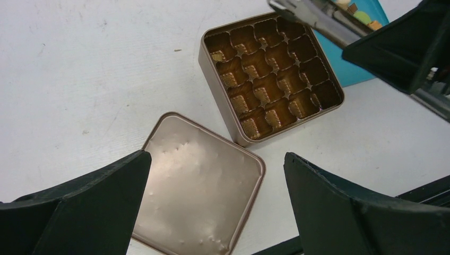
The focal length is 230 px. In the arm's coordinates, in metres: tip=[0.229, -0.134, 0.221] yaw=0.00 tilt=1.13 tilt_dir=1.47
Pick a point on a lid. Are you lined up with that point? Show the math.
Lid: pixel (207, 173)
Going straight down, the gripper lands at: (194, 172)
Offset right in the picture: about 0.019 m
Offset up in the picture: about -0.002 m
Picture right, in the arm's axes = (cos(yaw), sin(yaw)) = (cos(0.00), sin(0.00)) = (1.000, 0.000)
Picture up, in the arm's axes = (-sin(yaw), cos(yaw)) = (0.000, 1.000)
Move = offset right * picture right + offset up * picture up = 0.019 * (1.000, 0.000) + (-0.002) * (0.000, 1.000) = (0.019, -0.002) m
New position = tip + move = (0.229, -0.134) + (0.019, -0.002) = (0.248, -0.136) m
Length of the move = sqrt(0.019^2 + (-0.002)^2) = 0.019 m
Lined up (within 0.02 m)? 0.019 < 0.02, so yes
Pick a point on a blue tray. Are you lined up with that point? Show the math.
Blue tray: pixel (352, 74)
Going straight down, the gripper lands at: (194, 172)
Offset right in the picture: about 0.293 m
Offset up in the picture: about 0.188 m
Picture right, in the arm's axes = (cos(yaw), sin(yaw)) = (cos(0.00), sin(0.00)) = (1.000, 0.000)
Picture up, in the arm's axes = (-sin(yaw), cos(yaw)) = (0.000, 1.000)
Move = offset right * picture right + offset up * picture up = 0.293 * (1.000, 0.000) + 0.188 * (0.000, 1.000) = (0.293, 0.188) m
New position = tip + move = (0.229, -0.134) + (0.293, 0.188) = (0.522, 0.054) m
Length of the move = sqrt(0.293^2 + 0.188^2) = 0.348 m
Lined up (within 0.02 m)? 0.348 >= 0.02, so no
